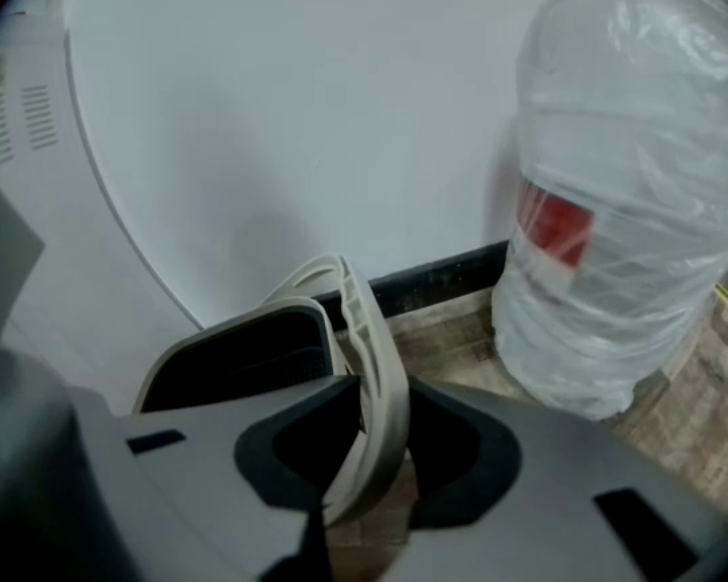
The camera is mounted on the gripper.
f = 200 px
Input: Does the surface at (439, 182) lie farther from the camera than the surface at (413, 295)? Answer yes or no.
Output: No
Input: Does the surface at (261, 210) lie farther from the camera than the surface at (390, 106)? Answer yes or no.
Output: Yes
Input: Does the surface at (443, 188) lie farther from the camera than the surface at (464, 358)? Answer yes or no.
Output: No
